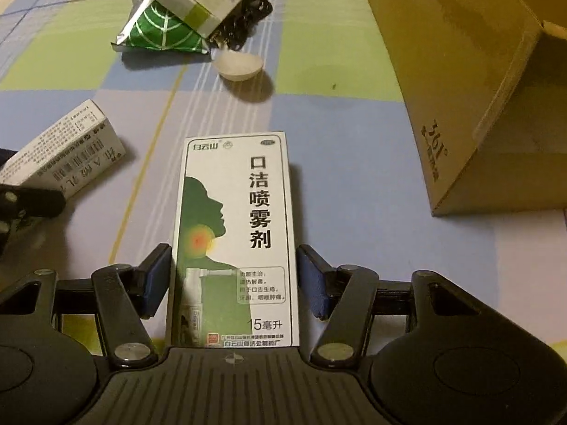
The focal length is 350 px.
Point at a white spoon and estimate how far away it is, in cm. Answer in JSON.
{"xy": [239, 64], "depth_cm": 24.1}
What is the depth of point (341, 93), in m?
0.235
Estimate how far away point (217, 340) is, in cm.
11.2
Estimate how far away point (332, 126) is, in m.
0.219
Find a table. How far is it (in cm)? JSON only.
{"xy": [59, 53], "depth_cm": 31.5}
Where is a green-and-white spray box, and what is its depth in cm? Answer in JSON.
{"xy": [237, 242], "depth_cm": 13.1}
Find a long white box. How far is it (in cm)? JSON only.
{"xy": [63, 150], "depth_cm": 18.5}
